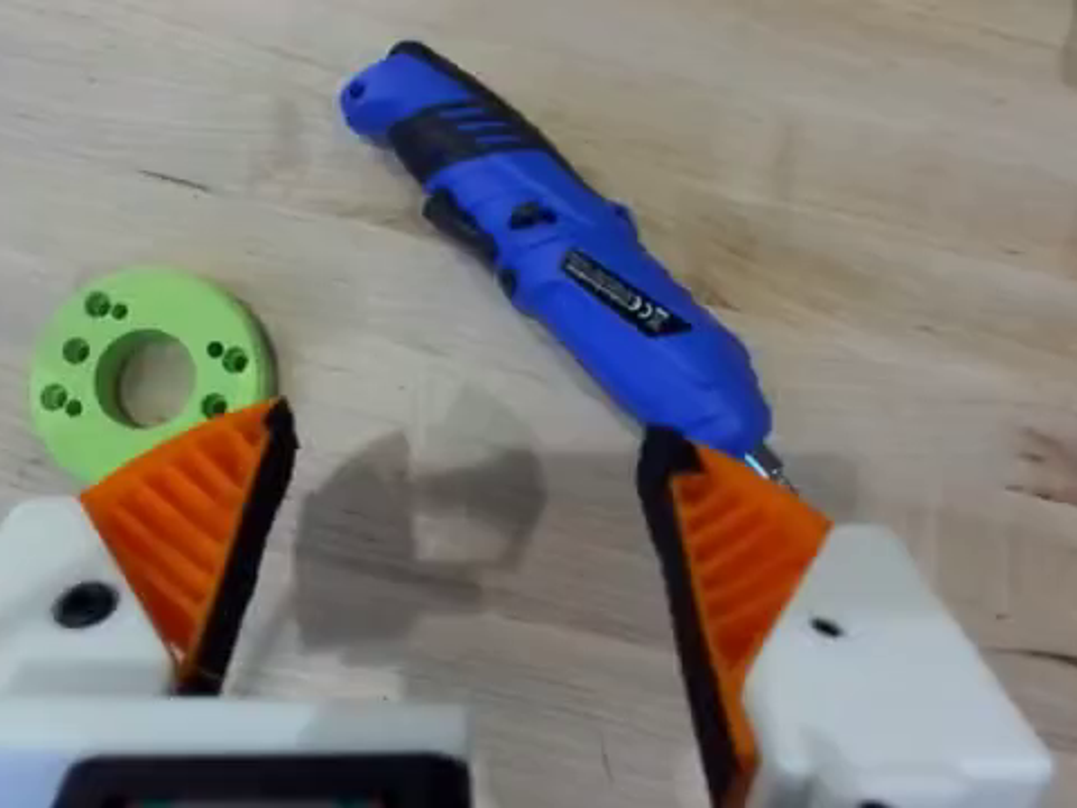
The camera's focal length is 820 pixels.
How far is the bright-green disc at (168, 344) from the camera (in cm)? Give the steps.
Physical span ≈ 8.8 cm
Endpoints: (32, 411), (245, 307)
Apparent span = √((245 − 32)² + (411 − 307)²) = 237 px
Depth = focal length × physical span ÷ apparent span = 820 × 8.8 ÷ 237 = 30.4 cm
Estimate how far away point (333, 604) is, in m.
0.31
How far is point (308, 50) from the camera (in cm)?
34.7
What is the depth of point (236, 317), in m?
0.31
